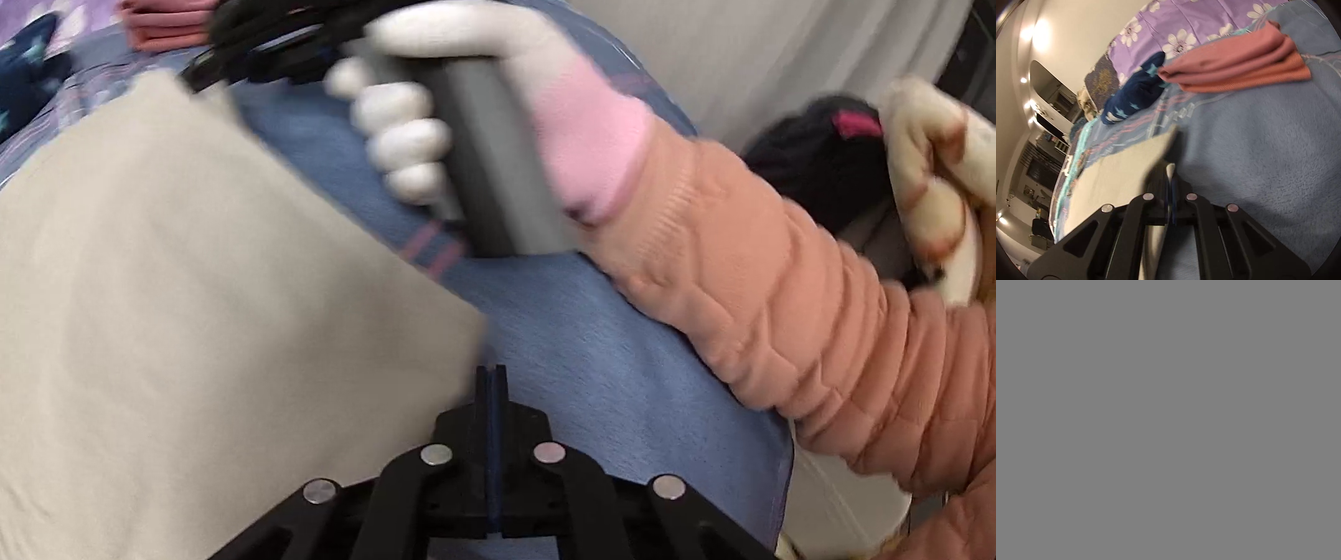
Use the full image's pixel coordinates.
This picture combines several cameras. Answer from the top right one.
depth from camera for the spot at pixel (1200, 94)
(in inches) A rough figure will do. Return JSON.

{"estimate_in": 8}

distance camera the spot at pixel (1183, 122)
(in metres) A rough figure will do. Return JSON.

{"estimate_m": 0.18}

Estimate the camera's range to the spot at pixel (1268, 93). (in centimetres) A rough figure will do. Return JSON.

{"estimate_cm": 10}

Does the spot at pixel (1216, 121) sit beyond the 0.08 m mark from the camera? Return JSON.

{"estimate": true}

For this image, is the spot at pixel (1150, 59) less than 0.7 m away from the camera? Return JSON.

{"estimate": true}

